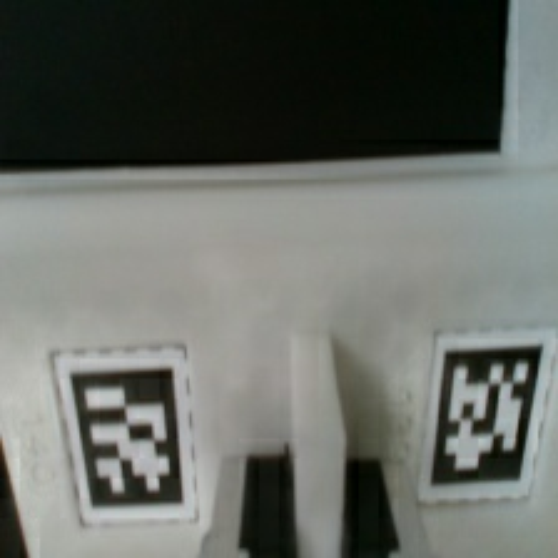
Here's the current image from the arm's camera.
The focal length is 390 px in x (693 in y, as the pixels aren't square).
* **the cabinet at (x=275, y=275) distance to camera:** 71 mm
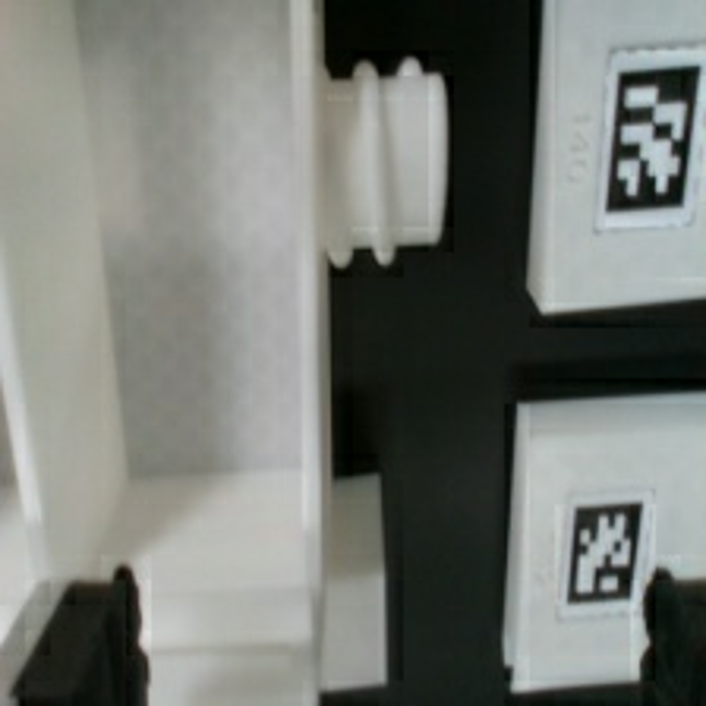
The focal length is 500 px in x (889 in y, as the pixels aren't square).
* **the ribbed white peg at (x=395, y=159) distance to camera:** 96 mm
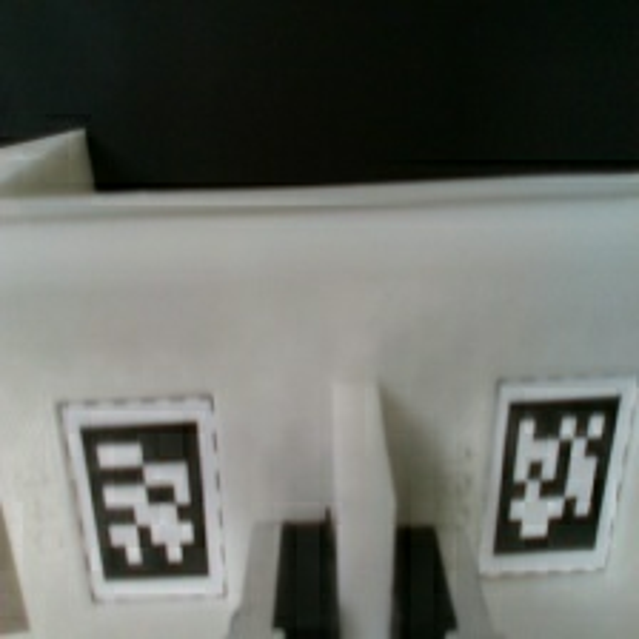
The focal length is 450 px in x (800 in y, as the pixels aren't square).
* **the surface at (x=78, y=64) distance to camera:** 126 mm
